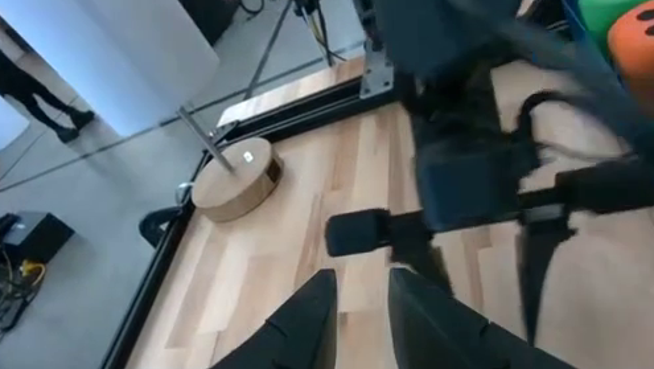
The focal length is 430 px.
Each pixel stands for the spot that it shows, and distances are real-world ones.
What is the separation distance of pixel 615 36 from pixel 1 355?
10.435ft

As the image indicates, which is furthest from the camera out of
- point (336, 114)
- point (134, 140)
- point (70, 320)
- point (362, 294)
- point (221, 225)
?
point (134, 140)

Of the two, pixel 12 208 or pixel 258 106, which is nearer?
pixel 258 106

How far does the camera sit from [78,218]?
128.34 inches

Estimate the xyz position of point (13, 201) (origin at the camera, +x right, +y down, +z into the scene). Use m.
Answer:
(-3.140, 0.173, 4.228)

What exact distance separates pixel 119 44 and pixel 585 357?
1.593 ft

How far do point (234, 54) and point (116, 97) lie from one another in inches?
157.62

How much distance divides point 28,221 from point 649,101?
3.599 meters

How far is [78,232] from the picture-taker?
3.092m

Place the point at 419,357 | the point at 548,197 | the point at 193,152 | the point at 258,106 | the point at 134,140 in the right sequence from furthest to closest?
the point at 134,140
the point at 193,152
the point at 258,106
the point at 548,197
the point at 419,357

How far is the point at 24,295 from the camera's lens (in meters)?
2.728

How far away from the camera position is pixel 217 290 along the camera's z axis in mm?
502

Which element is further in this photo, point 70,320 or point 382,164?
point 70,320

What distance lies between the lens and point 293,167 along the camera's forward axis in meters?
0.614

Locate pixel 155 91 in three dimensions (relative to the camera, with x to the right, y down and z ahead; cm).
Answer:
(-18.6, -10.0, 46.8)

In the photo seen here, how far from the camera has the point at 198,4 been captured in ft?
14.714

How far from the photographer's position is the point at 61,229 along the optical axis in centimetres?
305.1

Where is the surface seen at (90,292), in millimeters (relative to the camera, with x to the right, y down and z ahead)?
(-1390, 637, 2459)

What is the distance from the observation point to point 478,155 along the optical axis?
201 millimetres

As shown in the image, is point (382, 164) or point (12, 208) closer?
point (382, 164)

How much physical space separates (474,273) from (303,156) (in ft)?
1.061

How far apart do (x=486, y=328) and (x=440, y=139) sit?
0.606 ft

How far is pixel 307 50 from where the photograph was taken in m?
3.508
